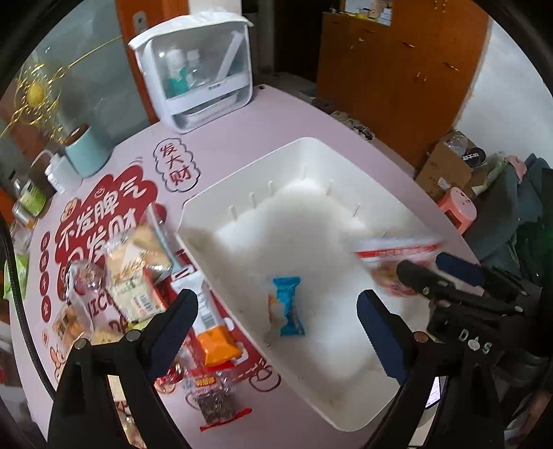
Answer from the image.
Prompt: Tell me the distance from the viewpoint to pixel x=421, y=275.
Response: 11.8cm

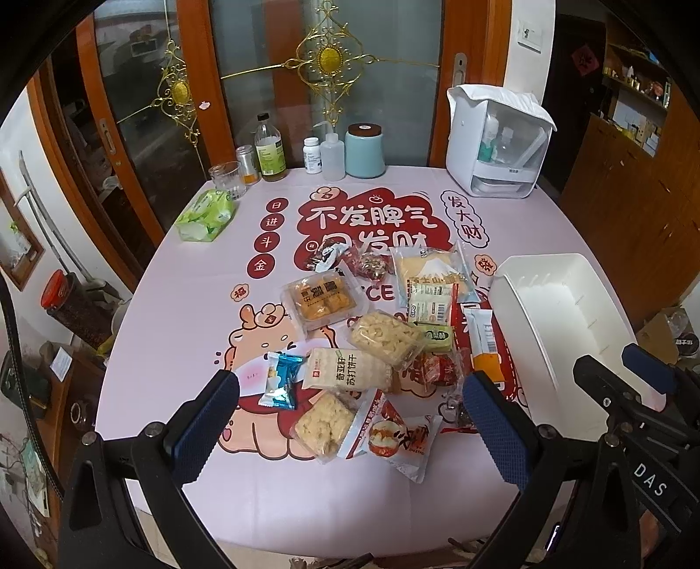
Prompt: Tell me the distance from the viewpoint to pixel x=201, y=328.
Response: 41.4cm

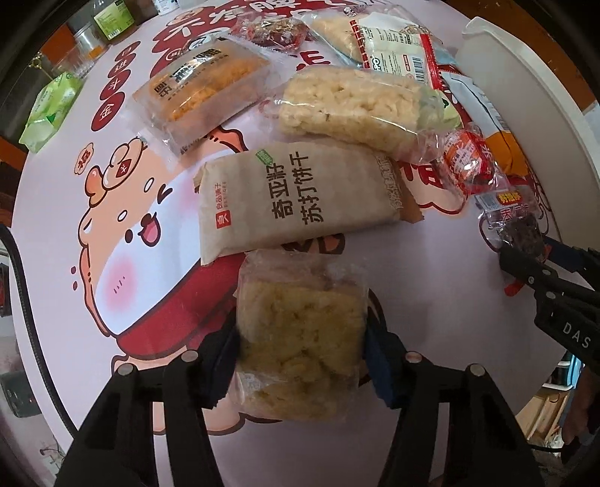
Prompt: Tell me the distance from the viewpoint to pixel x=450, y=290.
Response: 12.6cm

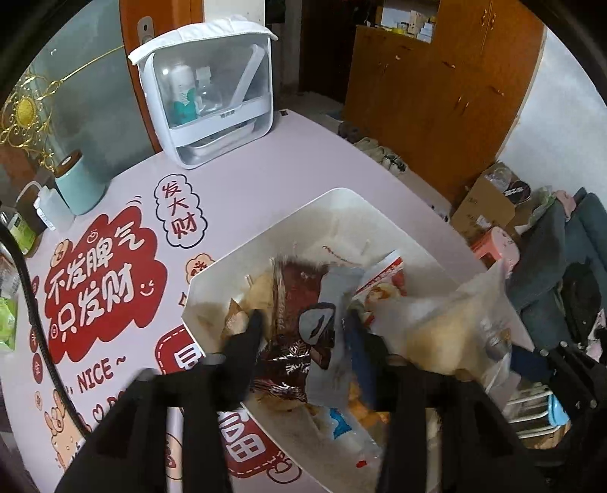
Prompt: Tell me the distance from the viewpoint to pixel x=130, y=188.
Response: 41.4cm

